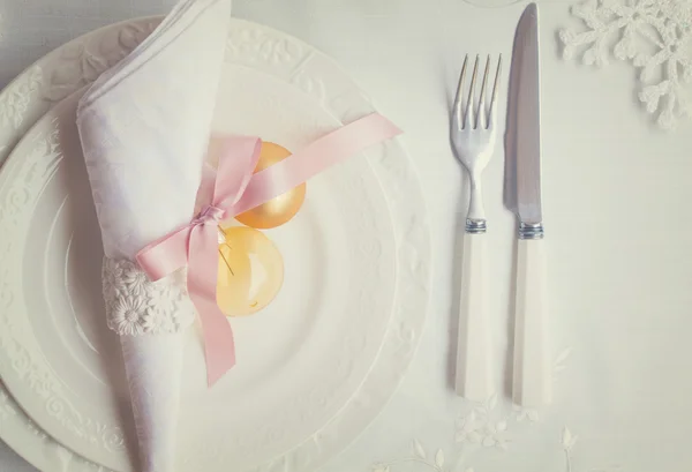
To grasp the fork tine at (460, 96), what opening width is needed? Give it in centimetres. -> about 0.3 cm
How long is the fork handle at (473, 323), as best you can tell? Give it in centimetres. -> about 9.4 cm
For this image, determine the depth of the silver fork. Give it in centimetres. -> about 44.8 cm
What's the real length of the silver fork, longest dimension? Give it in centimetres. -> about 19.3 cm
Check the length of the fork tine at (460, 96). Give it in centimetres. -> about 4.3 cm
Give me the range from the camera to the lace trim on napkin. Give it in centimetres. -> about 39.2 cm
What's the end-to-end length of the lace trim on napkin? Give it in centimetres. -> about 4.9 cm
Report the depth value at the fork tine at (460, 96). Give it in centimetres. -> about 45.3 cm
